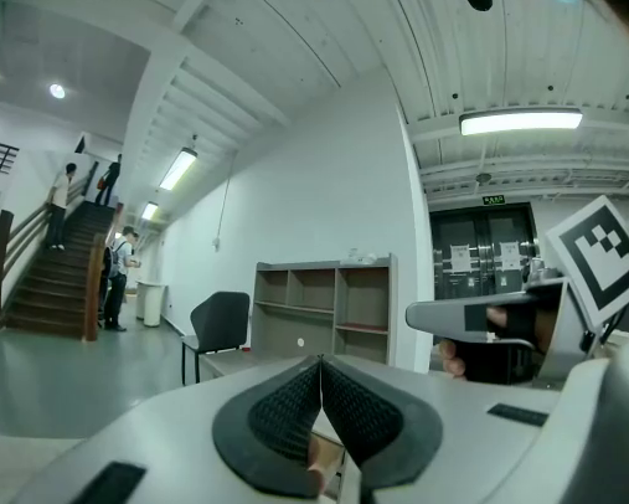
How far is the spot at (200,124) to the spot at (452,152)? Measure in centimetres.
Approx. 300.5 centimetres
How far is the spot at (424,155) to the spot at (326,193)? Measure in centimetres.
Approx. 186.7 centimetres
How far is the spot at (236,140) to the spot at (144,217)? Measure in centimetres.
Approx. 318.6 centimetres
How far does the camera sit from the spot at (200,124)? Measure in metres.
Approx. 1.724 metres
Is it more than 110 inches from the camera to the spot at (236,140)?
No
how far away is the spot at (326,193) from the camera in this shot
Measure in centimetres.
Approx. 115.6 centimetres
